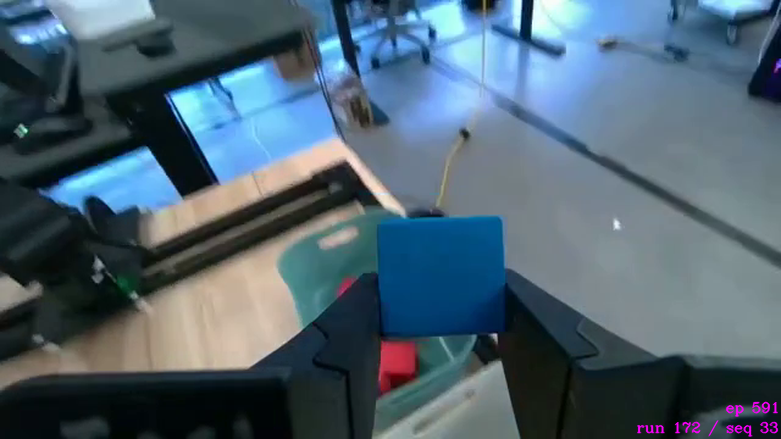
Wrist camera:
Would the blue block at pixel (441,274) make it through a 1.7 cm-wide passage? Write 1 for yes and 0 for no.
0
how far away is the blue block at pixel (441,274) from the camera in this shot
9.0 cm
